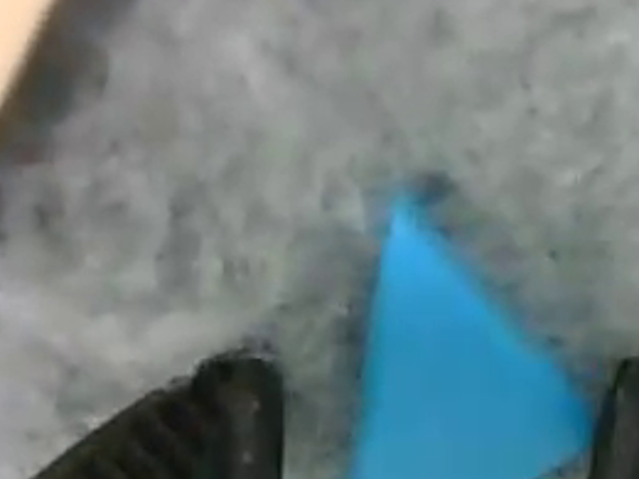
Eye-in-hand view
The point at (57,178) sits 10.8 centimeters from the camera.
In camera coordinates, the point at (114,244) has a depth of 11.1 centimeters.
From where the picture was taken, the point at (460,303) is about 10.7 centimeters away.
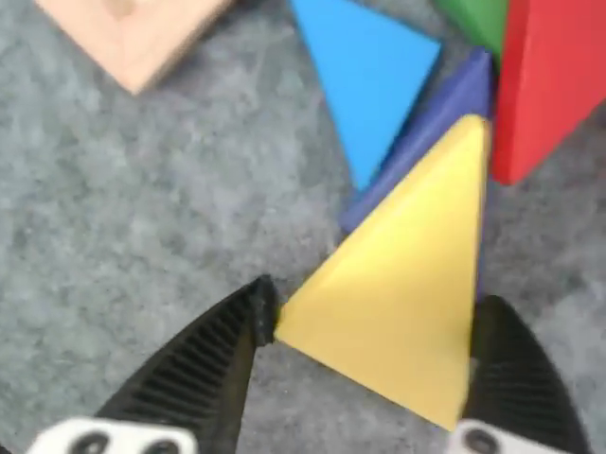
The point at (477,31) sits 8.4 centimeters from the camera.
In camera coordinates, the point at (131,166) has a depth of 10.1 centimeters.
From where the picture was taken, the point at (576,362) is about 12.8 centimeters away.
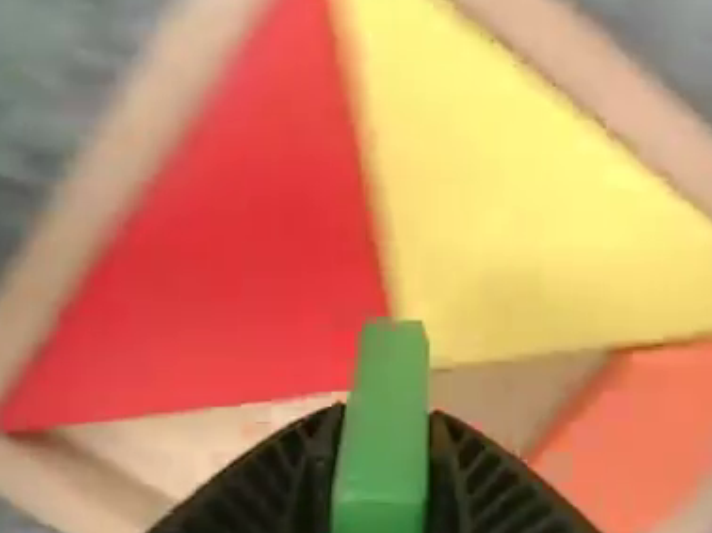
The point at (398,87) sits 12.8 centimeters from the camera.
In camera coordinates, the point at (633,258) has a depth of 13.3 centimeters.
From where the picture was taken, the point at (70,6) is about 13.7 centimeters away.
